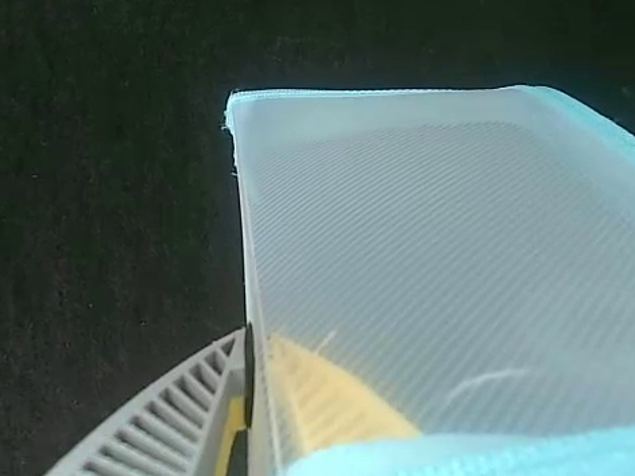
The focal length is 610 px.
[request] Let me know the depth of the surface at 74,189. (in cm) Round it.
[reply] about 30 centimetres
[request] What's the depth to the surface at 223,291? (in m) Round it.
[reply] about 0.29 metres
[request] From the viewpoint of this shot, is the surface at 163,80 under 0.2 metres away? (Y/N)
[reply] N
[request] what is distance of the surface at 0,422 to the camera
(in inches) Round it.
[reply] about 12 inches
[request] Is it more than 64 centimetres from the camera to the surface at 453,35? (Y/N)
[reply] N
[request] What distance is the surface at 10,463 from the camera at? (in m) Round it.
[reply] about 0.29 metres
